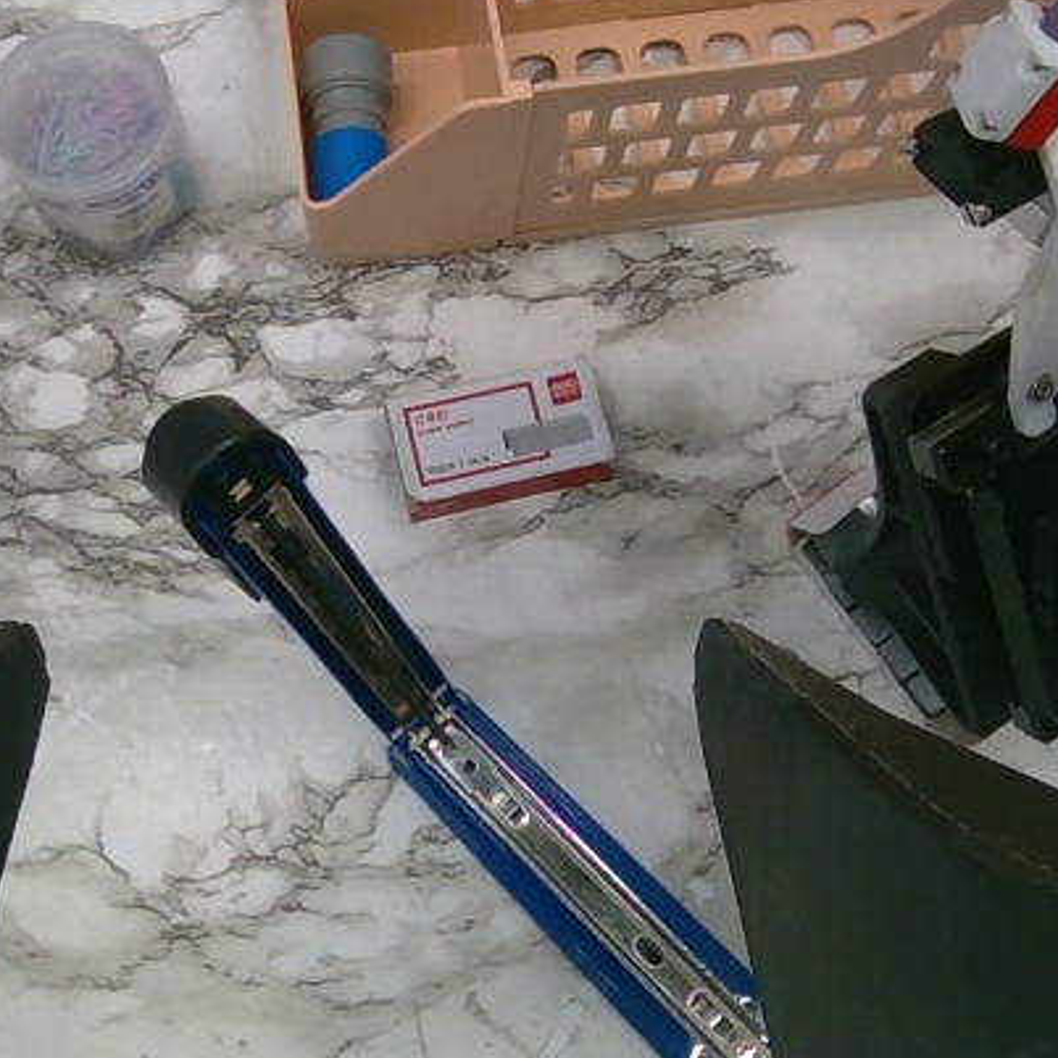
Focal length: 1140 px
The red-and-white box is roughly 4 centimeters across.
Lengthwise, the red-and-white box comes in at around 7 centimeters.
